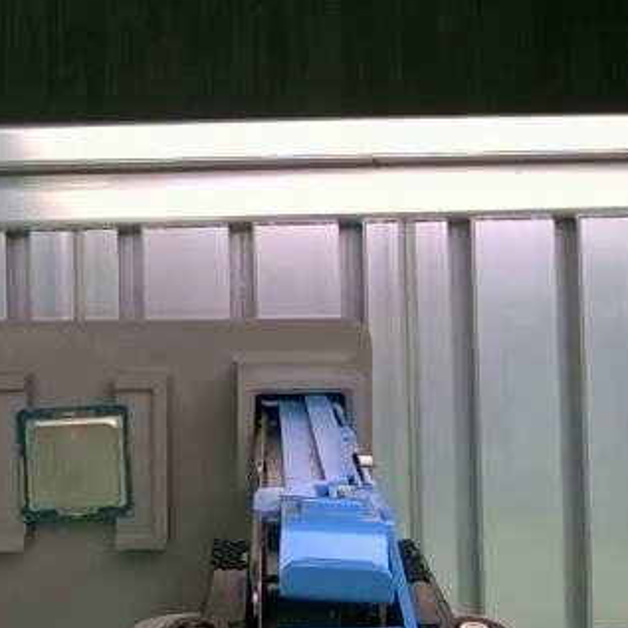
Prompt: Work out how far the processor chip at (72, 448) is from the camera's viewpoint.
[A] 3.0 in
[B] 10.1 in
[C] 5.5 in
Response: B

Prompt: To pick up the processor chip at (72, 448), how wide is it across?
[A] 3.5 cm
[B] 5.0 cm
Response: A

